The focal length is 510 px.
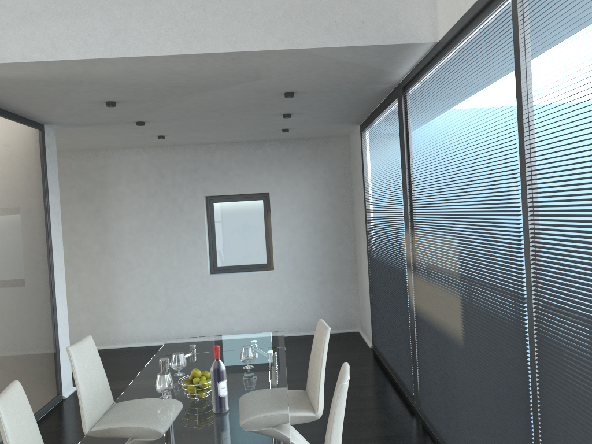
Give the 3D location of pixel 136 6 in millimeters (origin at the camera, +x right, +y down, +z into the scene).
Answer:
(-968, -1307, 3104)

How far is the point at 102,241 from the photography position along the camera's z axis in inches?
274

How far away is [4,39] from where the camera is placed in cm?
308

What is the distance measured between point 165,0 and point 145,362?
4455 millimetres

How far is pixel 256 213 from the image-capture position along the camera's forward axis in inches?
286

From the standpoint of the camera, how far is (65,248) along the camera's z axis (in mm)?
6954

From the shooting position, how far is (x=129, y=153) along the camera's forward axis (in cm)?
696

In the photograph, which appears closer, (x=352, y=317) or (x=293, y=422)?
(x=293, y=422)

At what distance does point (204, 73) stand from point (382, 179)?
2.25 meters

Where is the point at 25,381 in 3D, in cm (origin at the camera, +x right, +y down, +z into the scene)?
(-230, 136, 436)

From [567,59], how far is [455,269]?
1546 mm

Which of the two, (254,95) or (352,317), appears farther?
(352,317)

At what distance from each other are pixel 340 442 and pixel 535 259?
1.14 metres

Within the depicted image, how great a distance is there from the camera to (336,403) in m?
2.17

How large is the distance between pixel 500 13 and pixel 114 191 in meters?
5.75

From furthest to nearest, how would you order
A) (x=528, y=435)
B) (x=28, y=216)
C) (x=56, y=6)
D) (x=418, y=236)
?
(x=28, y=216), (x=418, y=236), (x=56, y=6), (x=528, y=435)

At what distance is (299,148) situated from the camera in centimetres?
705

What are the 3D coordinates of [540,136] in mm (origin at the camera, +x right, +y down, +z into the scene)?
(966, -337, 2027)

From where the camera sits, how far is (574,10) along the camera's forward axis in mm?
1760

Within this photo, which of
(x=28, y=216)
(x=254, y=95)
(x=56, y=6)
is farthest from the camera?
(x=28, y=216)

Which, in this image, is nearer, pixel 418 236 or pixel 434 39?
pixel 434 39

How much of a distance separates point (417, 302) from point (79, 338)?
16.3 ft

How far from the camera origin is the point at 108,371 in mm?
5906
